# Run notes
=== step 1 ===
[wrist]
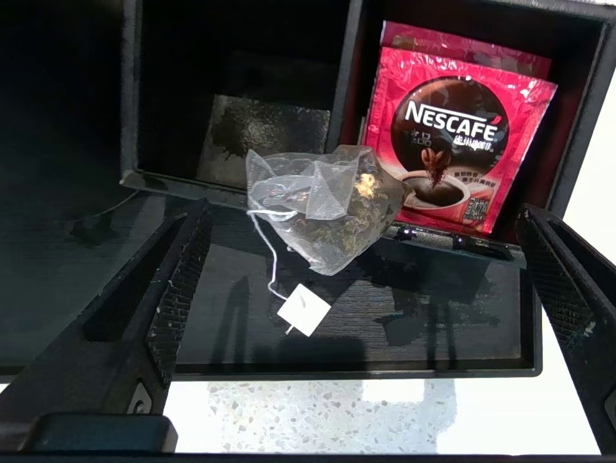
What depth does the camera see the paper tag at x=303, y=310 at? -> Estimated at 222 mm.
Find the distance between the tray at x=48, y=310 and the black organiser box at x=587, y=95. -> Just about 270 mm.
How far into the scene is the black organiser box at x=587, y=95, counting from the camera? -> It's about 127 mm away.
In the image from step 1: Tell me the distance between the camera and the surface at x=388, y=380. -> The depth is 226 mm.
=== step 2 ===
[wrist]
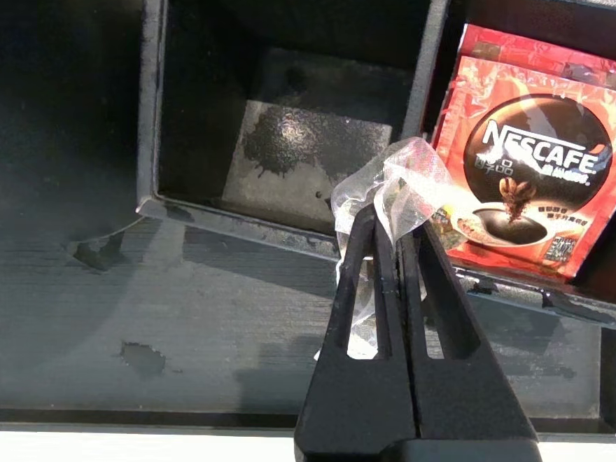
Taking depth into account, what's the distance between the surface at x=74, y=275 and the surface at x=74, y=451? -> Roughly 89 mm.
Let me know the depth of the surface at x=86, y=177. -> I'd estimate 169 mm.
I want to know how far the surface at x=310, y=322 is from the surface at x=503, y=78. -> The distance is about 128 mm.
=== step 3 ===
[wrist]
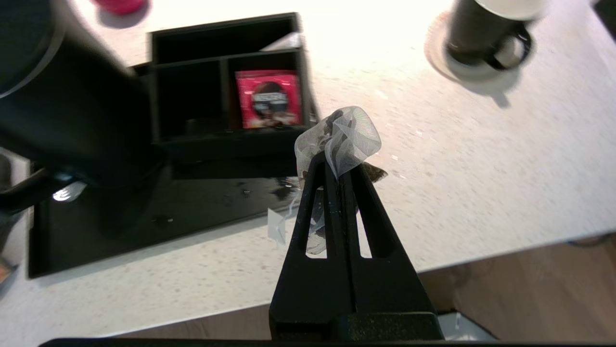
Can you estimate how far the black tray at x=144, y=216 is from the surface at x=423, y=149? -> Somewhere around 343 mm.
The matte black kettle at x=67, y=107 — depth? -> 256 mm, roughly.
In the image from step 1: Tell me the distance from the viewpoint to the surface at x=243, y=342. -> Its depth is about 227 mm.
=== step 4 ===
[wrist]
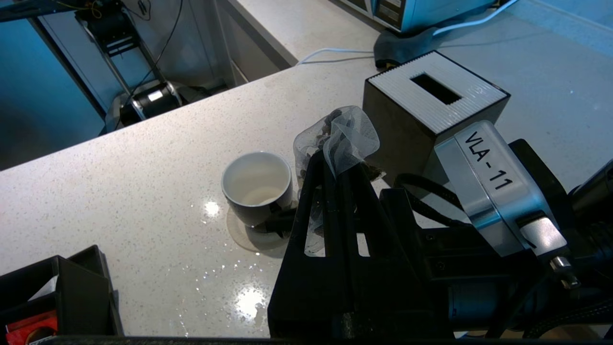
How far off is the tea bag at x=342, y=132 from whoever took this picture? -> The depth is 124 mm.
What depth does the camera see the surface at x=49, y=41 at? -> 1291 mm from the camera.
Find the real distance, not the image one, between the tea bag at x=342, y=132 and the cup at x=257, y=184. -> I'd say 325 mm.
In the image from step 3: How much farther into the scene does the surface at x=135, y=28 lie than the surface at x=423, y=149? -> It's 63 mm deeper.
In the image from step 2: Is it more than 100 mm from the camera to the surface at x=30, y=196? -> yes
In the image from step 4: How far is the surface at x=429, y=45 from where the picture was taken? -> 748 mm from the camera.
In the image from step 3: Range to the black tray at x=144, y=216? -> Close to 367 mm.
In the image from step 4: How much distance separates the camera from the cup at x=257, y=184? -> About 436 mm.
